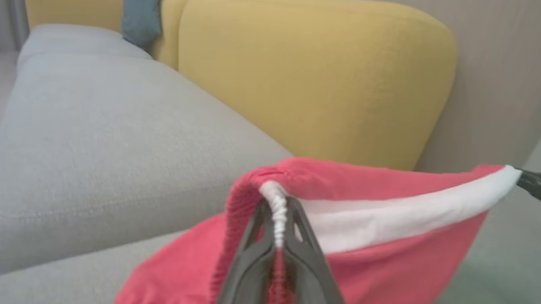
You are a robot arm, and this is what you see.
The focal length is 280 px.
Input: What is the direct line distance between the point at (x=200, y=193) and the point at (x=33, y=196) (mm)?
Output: 221
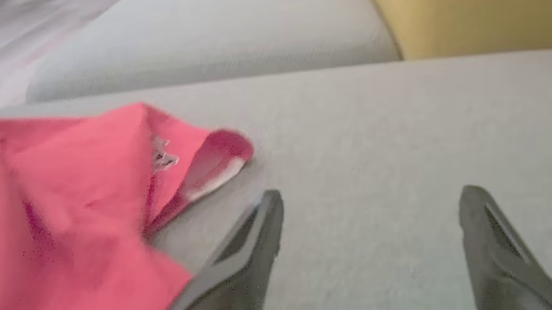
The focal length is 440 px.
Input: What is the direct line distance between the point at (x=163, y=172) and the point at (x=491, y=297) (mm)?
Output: 244
